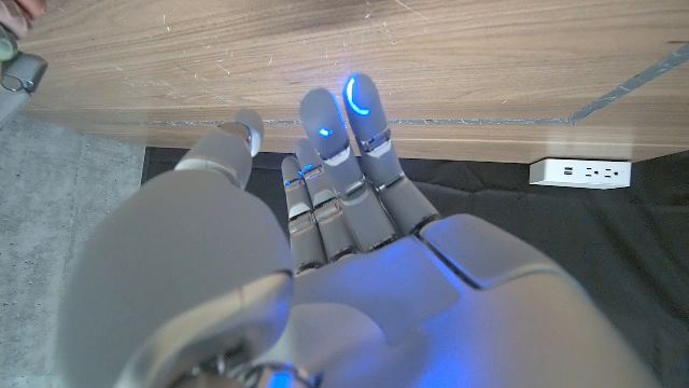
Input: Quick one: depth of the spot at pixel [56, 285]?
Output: 77 centimetres.
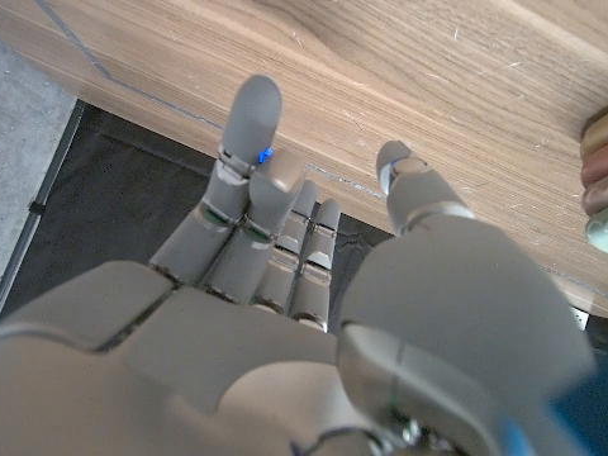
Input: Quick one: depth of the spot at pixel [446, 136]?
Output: 27 centimetres.
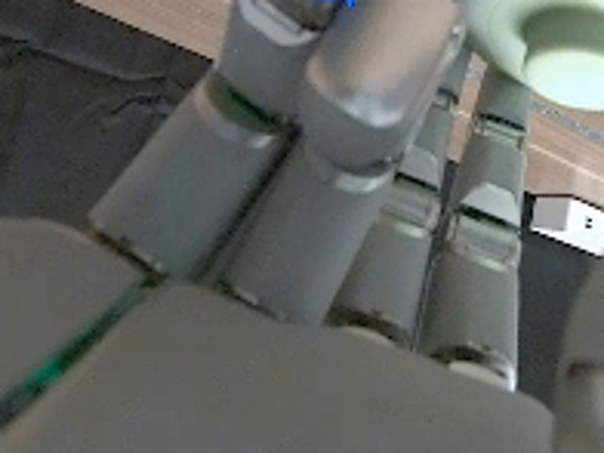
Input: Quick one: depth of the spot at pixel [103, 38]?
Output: 68 centimetres.
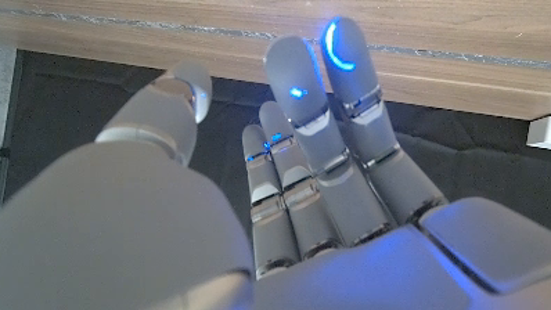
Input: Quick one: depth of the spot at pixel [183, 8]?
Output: 42 centimetres.
